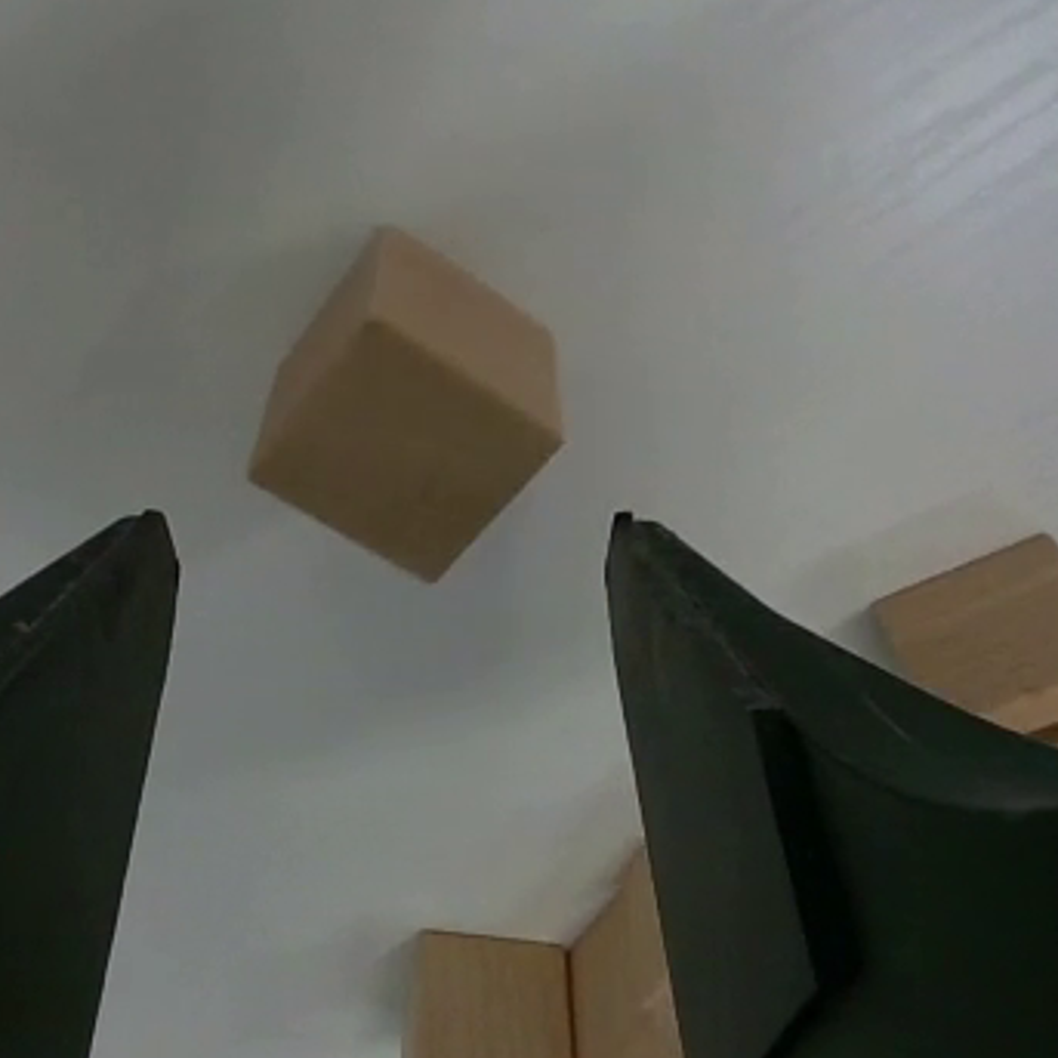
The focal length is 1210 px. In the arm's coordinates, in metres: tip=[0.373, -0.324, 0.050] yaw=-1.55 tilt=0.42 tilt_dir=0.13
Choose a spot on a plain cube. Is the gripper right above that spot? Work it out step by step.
Plain cube: pixel (414, 405)
Going straight down, the gripper lands at: (388, 509)
Offset right in the picture ≈ 0.003 m
Offset up in the picture ≈ 0.015 m
Picture right, in the arm's axes = (cos(yaw), sin(yaw)) = (cos(-1.55), sin(-1.55)) = (0.021, -1.000)
Picture up, in the arm's axes = (-sin(yaw), cos(yaw)) = (1.000, 0.021)
Move = offset right × picture right + offset up × picture up = 0.003 × (0.021, -1.000) + 0.015 × (1.000, 0.021) = (0.015, -0.003) m
Target = tip + move = (0.373, -0.324) + (0.015, -0.003) = (0.388, -0.327) m
Length of the move = √(0.015² + (-0.003)²) = 0.015 m
Lined up (within 0.02 m)? 0.015 < 0.02, so yes
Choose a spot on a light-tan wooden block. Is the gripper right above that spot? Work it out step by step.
Light-tan wooden block: pixel (491, 994)
Going straight down, the gripper lands at: (388, 509)
Offset right in the picture ≈ 0.015 m
Offset up in the picture ≈ -0.124 m
Picture right, in the arm's axes = (cos(yaw), sin(yaw)) = (cos(-1.55), sin(-1.55)) = (0.021, -1.000)
Picture up, in the arm's axes = (-sin(yaw), cos(yaw)) = (1.000, 0.021)
Move = offset right × picture right + offset up × picture up = 0.015 × (0.021, -1.000) + (-0.124) × (1.000, 0.021) = (-0.124, -0.018) m
Target = tip + move = (0.373, -0.324) + (-0.124, -0.018) = (0.249, -0.342) m
Length of the move = √((-0.124)² + (-0.018)²) = 0.125 m
Lined up (within 0.02 m)? 0.125 ≥ 0.02, so no
